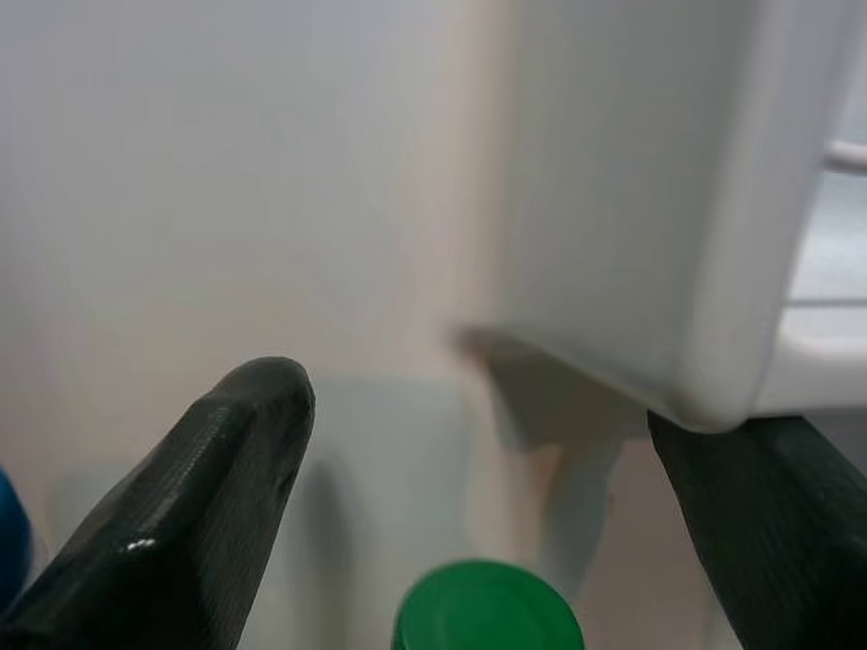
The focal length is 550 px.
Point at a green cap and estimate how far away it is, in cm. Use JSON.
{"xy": [487, 608], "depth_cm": 8.8}
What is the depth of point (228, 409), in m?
0.074
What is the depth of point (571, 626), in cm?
8.8
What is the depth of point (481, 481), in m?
0.140
